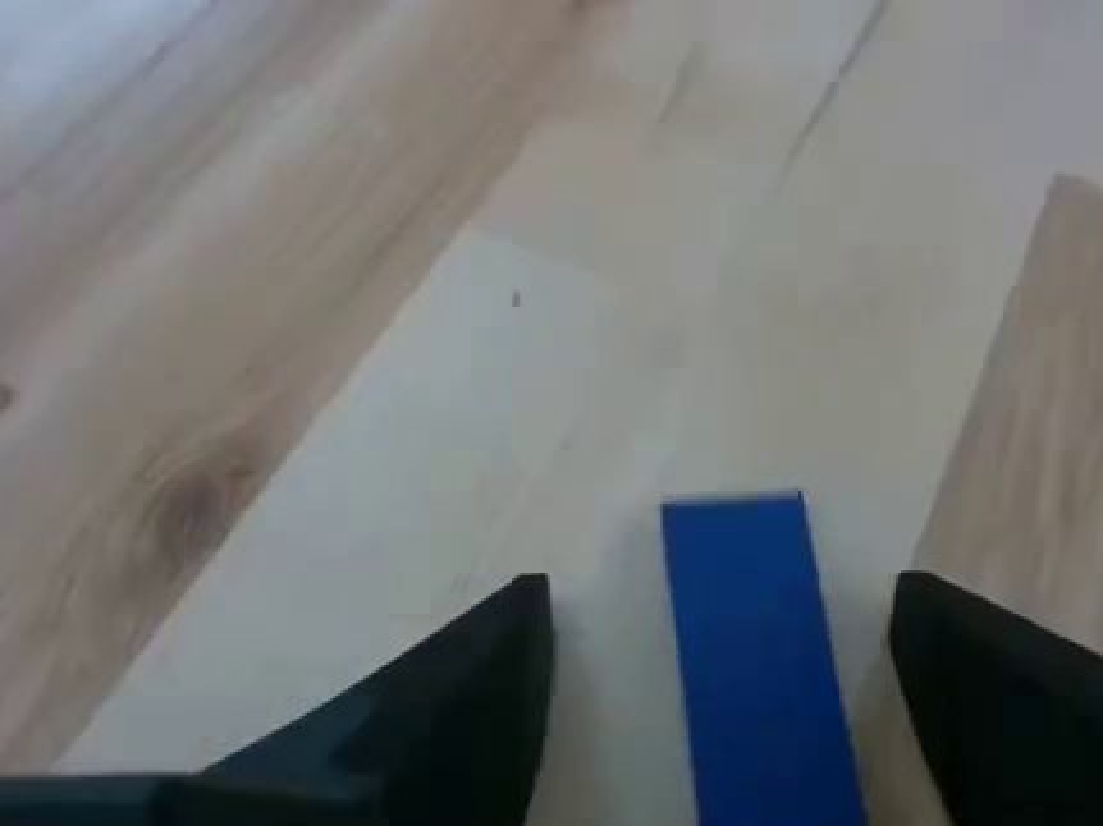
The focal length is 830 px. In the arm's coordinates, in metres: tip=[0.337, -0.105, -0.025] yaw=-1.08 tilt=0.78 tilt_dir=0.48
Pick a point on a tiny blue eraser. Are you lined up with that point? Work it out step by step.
Tiny blue eraser: at (774, 763)
Spot straight below the gripper: (719, 613)
Error right in the image: about 0.004 m
Error up in the image: about -0.020 m
Image right, in the arm's axes = (cos(yaw), sin(yaw)) = (cos(-1.08), sin(-1.08)) = (0.471, -0.882)
Image up, in the arm's axes = (-sin(yaw), cos(yaw)) = (0.882, 0.471)
Move = error right * image right + error up * image up = 0.004 * (0.471, -0.882) + (-0.020) * (0.882, 0.471) = (-0.016, -0.013) m
Target = tip + move = (0.337, -0.105) + (-0.016, -0.013) = (0.321, -0.118) m
Length of the move = sqrt((-0.016)^2 + (-0.013)^2) = 0.021 m
Lined up (within 0.02 m)? 0.021 >= 0.02, so no
